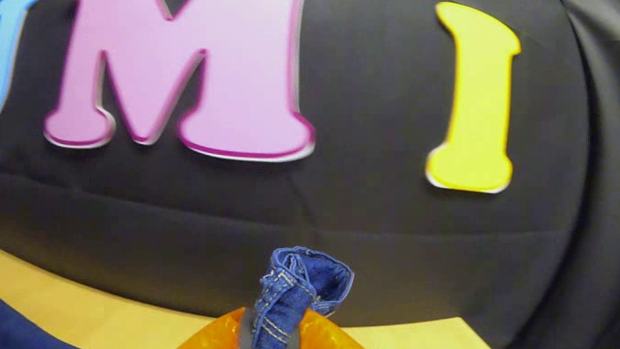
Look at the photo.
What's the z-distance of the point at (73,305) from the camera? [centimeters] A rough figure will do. 25 centimeters.
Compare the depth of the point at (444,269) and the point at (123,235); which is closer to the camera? The point at (123,235).
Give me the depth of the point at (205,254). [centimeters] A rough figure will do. 30 centimeters.
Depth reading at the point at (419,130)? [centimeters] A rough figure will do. 28 centimeters.
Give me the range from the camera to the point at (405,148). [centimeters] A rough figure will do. 28 centimeters.
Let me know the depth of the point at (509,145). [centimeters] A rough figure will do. 30 centimeters.
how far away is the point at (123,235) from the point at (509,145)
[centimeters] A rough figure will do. 48 centimeters.
